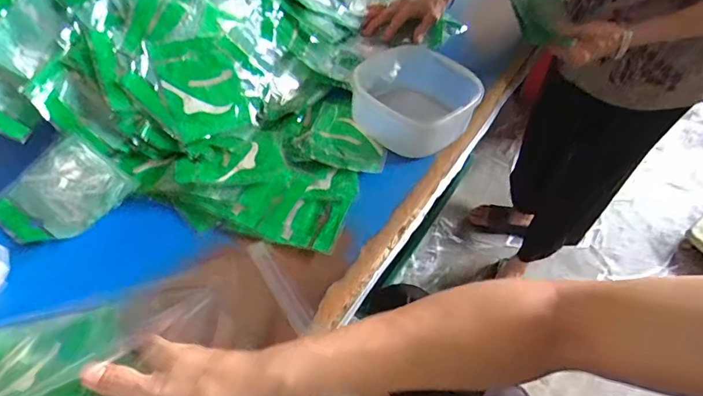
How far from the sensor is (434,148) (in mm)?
616

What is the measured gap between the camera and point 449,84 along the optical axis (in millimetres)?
679

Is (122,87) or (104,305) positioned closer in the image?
(104,305)

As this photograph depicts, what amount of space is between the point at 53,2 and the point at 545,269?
129.8 centimetres

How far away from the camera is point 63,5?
1.879ft

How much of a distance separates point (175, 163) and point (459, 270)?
102.1 cm

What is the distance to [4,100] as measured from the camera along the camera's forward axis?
545mm

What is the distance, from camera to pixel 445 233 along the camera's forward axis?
144.2cm

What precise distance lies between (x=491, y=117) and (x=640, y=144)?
0.56 meters

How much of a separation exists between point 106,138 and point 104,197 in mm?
82

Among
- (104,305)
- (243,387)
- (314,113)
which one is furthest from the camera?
(314,113)

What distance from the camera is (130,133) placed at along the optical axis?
583 millimetres

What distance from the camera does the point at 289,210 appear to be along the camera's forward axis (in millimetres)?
546

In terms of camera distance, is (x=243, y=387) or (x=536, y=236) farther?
(x=536, y=236)

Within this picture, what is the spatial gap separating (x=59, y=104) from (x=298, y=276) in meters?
0.36

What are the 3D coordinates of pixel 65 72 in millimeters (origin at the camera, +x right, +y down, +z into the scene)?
(-352, -154, 560)

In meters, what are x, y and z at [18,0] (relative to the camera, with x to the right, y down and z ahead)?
(-0.397, -0.235, 0.543)

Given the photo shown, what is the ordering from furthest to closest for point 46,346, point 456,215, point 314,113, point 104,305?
point 456,215 > point 314,113 > point 104,305 > point 46,346

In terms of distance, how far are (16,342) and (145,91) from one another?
0.32 m

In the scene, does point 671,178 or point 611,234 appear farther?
point 671,178

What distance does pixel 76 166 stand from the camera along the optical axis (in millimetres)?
547

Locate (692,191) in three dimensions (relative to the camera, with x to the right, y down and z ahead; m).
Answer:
(1.189, -0.022, 1.585)

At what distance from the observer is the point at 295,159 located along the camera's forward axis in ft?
1.93
